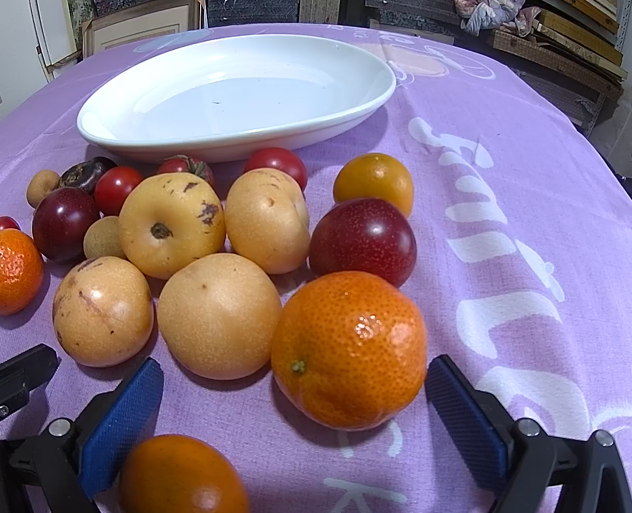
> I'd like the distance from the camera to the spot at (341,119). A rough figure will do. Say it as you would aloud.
one hundred sixty-one millimetres
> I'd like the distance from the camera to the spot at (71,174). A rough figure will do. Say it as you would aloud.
one hundred fifty-six millimetres
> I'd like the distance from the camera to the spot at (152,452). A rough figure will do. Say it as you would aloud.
sixty-seven millimetres
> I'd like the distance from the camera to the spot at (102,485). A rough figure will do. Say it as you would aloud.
fifty-two millimetres
